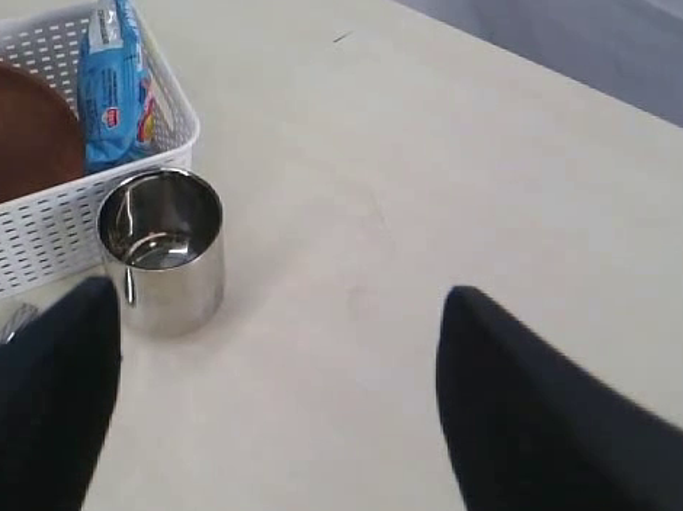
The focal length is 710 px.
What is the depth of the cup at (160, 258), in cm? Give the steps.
Physical size ≈ 9.6 cm
Endpoints: (160, 169), (160, 336)
Size in pixels = 336 - 169 = 167 px
Distance from the camera = focal length × physical size / size in pixels = 710 × 9.6 / 167 = 40.8 cm
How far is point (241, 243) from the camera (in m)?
0.463
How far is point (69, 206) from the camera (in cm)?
39.1
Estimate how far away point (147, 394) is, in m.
0.396
